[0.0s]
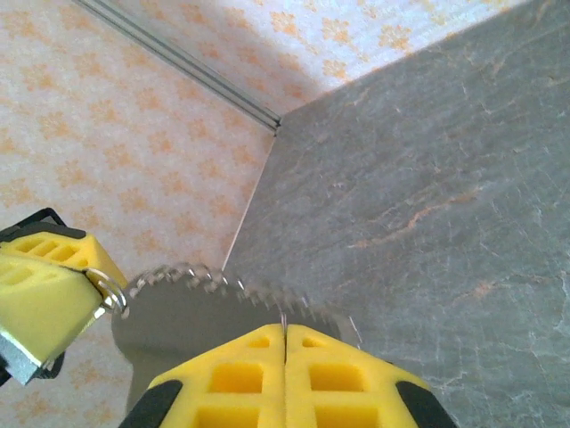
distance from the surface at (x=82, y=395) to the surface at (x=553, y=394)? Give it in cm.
Roughly 79.1 cm
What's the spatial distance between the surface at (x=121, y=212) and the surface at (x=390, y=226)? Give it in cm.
Roughly 57.0 cm
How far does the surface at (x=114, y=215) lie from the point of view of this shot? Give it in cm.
Roughly 72.6 cm
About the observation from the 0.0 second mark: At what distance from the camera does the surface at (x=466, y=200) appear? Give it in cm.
Roughly 35.7 cm
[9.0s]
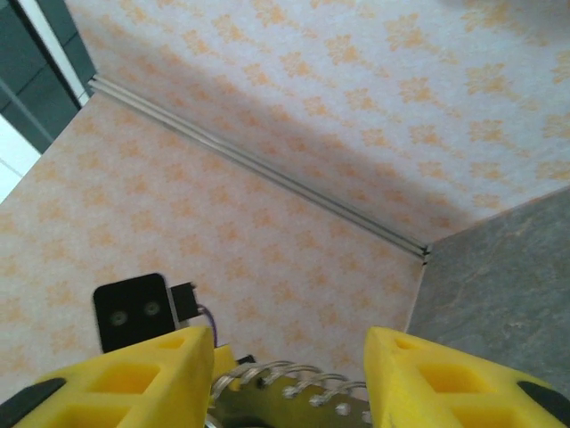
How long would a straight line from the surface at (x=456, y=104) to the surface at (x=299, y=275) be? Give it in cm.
Roughly 51.7 cm
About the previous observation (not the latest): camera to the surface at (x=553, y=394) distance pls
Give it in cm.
Roughly 24.0 cm
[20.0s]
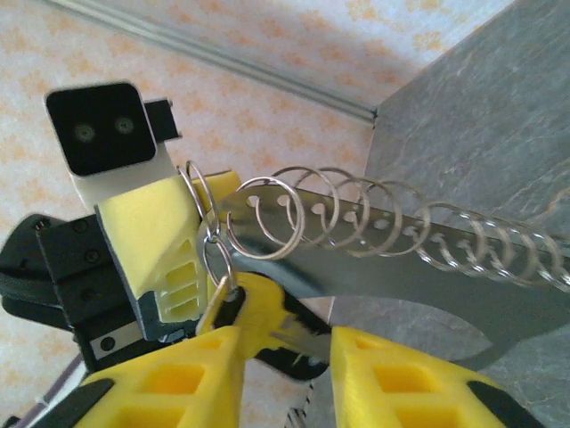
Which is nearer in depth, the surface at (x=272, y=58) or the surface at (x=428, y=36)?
The surface at (x=428, y=36)
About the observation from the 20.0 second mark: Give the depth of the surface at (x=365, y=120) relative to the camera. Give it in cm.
Roughly 86.9 cm
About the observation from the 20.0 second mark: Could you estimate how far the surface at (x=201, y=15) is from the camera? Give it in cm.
Roughly 67.9 cm
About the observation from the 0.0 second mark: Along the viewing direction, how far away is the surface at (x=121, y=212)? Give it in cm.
Roughly 73.4 cm
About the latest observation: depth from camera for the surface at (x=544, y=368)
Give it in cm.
Roughly 28.6 cm
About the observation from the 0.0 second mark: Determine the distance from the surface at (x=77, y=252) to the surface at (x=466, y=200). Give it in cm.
Roughly 34.6 cm
